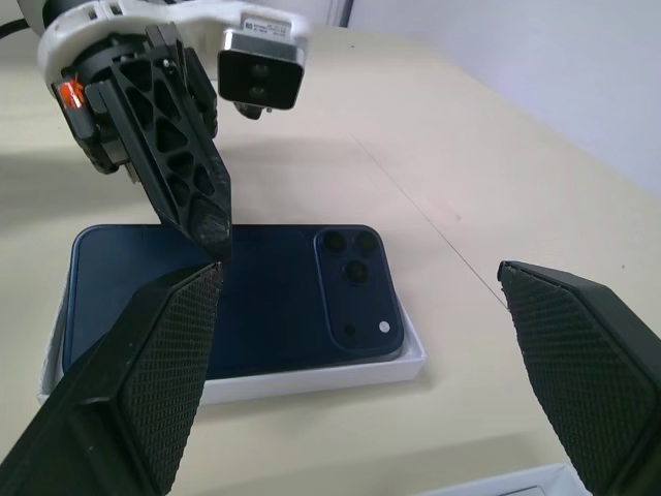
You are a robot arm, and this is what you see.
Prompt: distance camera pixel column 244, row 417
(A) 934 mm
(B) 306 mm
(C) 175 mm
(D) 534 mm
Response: C

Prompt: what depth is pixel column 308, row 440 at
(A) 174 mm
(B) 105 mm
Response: A

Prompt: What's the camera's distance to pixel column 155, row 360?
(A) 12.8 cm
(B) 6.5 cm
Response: B

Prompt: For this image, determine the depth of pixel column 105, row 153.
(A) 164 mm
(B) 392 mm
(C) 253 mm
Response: A

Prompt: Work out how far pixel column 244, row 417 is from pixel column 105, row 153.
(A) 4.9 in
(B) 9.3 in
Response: A

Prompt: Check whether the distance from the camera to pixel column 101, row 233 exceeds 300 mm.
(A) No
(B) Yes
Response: A

